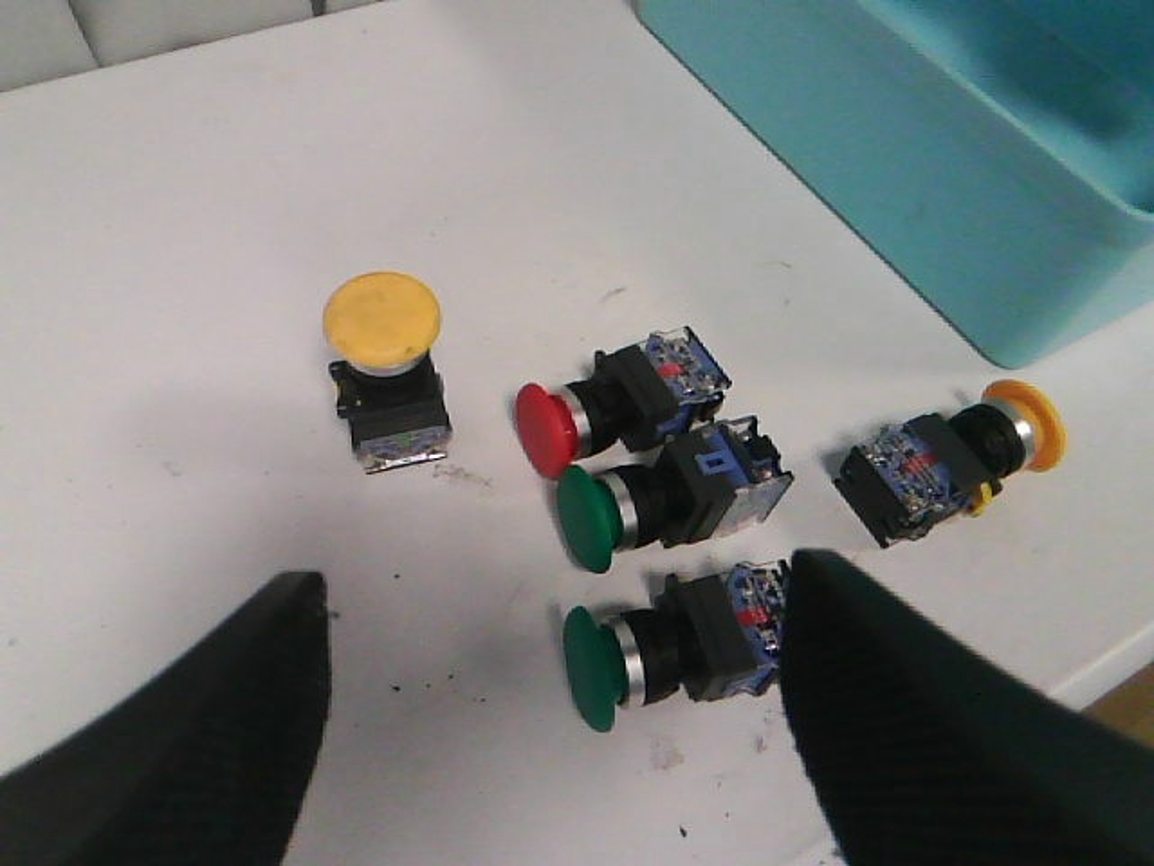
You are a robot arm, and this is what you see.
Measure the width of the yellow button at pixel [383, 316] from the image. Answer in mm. 35 mm.
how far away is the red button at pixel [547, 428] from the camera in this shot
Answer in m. 0.309 m.
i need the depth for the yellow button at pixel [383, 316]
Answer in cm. 27.5 cm.
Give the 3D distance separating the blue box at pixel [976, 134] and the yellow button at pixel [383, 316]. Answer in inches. 8.9 in.
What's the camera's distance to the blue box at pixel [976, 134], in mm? 329 mm.
